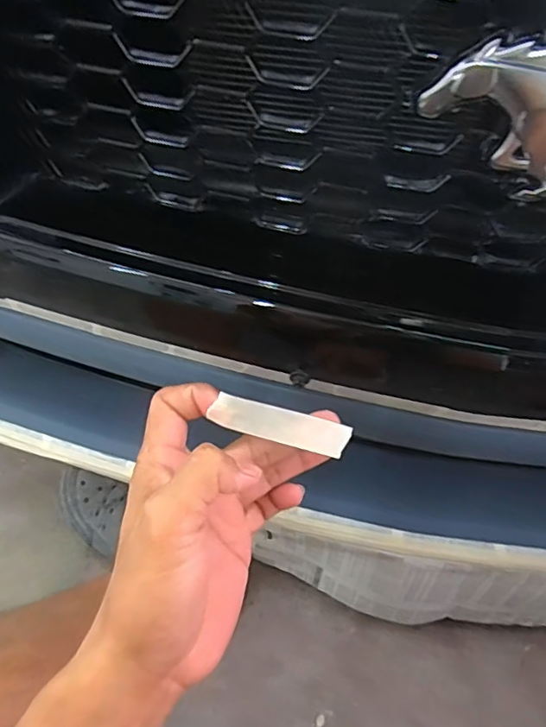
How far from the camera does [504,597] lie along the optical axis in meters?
0.579

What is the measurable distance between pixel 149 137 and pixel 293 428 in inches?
8.36

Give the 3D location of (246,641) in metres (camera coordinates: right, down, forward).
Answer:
(-0.031, 0.331, 0.652)

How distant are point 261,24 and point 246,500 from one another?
25.4 cm

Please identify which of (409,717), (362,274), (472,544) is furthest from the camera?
(409,717)

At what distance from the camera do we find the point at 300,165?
1.117 ft

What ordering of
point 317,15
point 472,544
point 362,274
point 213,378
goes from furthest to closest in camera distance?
point 472,544 → point 362,274 → point 213,378 → point 317,15

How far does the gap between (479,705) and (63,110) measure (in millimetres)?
715

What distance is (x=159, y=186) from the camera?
0.394 m

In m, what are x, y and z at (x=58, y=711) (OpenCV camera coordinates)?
(-0.092, 0.149, 0.235)

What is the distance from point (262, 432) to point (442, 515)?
12.42 inches

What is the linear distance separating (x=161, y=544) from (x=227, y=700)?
48.8 centimetres

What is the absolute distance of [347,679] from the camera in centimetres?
63.0

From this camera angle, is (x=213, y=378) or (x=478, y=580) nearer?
(x=213, y=378)

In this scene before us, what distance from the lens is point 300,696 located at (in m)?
0.620

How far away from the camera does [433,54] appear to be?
0.272 metres

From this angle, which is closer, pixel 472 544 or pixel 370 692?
pixel 472 544

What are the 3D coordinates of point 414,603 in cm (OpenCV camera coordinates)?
(15.4, 26.2, 59.9)

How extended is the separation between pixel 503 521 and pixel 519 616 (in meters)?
0.179

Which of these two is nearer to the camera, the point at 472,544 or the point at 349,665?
the point at 472,544

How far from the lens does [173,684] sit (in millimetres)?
251

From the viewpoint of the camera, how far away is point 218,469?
0.240 metres

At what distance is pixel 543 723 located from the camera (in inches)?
24.27
